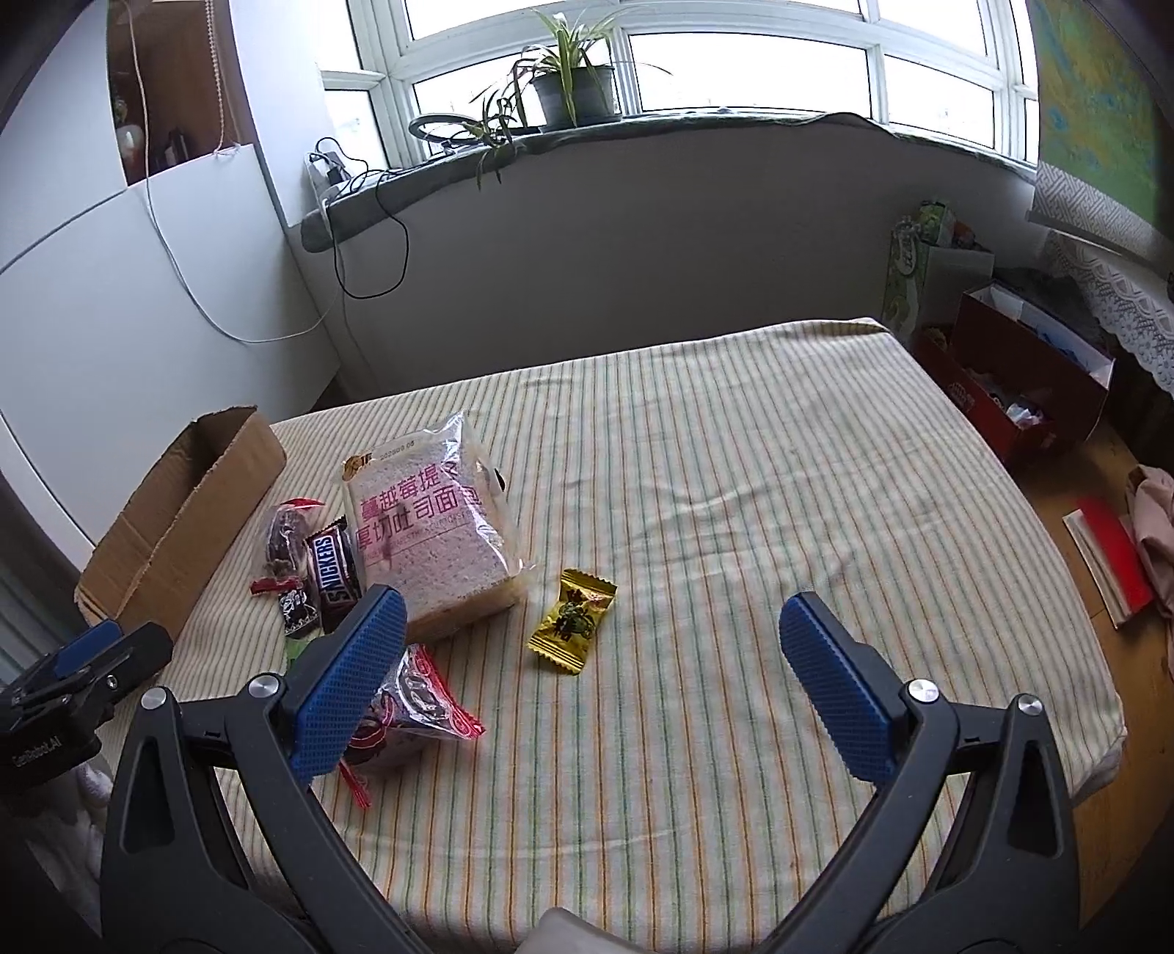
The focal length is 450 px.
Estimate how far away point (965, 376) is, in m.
0.53
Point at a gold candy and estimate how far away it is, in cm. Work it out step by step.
Pixel: (574, 621)
Opposite edges: (551, 609), (596, 630)
Size in pixels = sqrt((596 - 551)^2 + (630 - 609)^2) = 50 px
Physical size: about 2.4 cm
Distance = focal length * physical size / size in pixels = 450 * 2.4 / 50 = 21.6 cm
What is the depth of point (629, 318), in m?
0.75
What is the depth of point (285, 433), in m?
0.41
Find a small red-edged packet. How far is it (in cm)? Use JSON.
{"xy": [412, 708], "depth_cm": 16.2}
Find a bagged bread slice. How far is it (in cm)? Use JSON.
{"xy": [434, 543], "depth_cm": 20.7}
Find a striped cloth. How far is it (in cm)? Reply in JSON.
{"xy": [734, 478], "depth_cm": 26.3}
